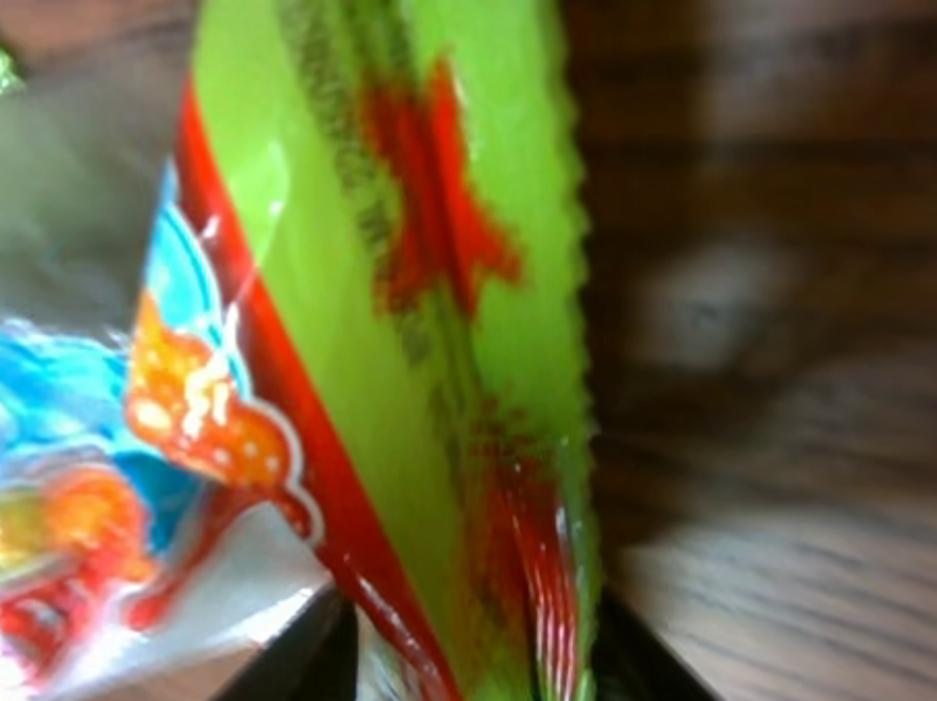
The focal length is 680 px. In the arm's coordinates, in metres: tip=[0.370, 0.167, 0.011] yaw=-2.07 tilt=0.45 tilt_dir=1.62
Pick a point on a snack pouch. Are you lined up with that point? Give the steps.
Snack pouch: at (359, 352)
Going straight down, the gripper lands at: (461, 618)
Offset right in the image: about -0.011 m
Offset up in the image: about 0.044 m
Image right, in the arm's axes = (cos(yaw), sin(yaw)) = (cos(-2.07), sin(-2.07)) = (-0.479, -0.878)
Image up, in the arm's axes = (-sin(yaw), cos(yaw)) = (0.878, -0.479)
Move = offset right * image right + offset up * image up = -0.011 * (-0.479, -0.878) + 0.044 * (0.878, -0.479) = (0.044, -0.011) m
New position = tip + move = (0.370, 0.167) + (0.044, -0.011) = (0.414, 0.156) m
Distance to move = sqrt(0.044^2 + (-0.011)^2) = 0.045 m
Lined up (within 0.02 m)? 0.045 >= 0.02, so no
